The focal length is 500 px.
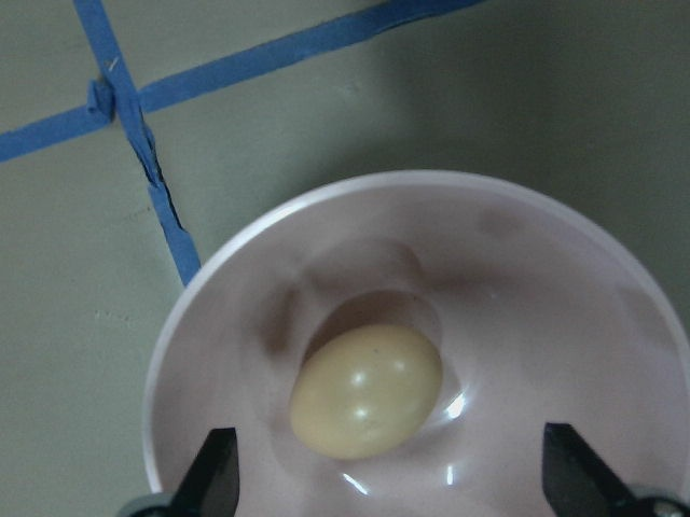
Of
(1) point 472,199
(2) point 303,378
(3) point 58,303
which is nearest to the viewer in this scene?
(1) point 472,199

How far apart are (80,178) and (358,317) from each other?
0.394ft

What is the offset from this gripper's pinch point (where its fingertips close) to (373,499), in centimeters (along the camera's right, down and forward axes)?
(-0.3, 3.5, 3.2)

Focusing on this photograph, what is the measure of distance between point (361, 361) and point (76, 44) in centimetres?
15.4

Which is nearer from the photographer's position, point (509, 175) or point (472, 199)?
point (472, 199)

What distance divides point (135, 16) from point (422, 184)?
13.0 cm

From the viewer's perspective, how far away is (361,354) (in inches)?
6.67

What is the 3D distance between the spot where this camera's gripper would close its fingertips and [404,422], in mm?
11

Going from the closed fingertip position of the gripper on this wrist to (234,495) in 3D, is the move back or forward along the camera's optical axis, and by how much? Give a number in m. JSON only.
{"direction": "back", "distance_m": 0.019}

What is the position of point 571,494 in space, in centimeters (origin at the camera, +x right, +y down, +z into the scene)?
(5.7, 5.9, 12.6)

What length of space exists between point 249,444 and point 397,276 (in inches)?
3.19

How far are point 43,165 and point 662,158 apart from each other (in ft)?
0.769

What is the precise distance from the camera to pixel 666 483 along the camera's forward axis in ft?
0.461

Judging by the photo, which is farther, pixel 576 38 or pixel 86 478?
pixel 86 478

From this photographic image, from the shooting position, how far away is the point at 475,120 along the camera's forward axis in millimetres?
185

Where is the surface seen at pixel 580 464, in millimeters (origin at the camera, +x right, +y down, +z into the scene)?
(57, 50, 121)

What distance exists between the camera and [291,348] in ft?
0.633

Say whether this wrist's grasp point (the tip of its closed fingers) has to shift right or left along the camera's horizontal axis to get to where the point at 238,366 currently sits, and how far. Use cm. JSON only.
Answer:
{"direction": "left", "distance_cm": 5.0}

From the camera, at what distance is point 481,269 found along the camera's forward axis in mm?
180

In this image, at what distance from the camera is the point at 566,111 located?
0.184 m

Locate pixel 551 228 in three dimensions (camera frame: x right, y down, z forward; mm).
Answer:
(53, -8, 131)

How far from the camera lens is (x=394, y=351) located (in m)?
0.169

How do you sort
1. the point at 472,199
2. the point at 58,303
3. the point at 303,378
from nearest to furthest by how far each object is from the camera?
the point at 472,199
the point at 303,378
the point at 58,303

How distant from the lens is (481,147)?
0.187 m

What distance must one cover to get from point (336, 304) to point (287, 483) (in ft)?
0.223

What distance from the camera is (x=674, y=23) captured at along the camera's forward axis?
6.93 inches

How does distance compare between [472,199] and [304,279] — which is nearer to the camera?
[472,199]
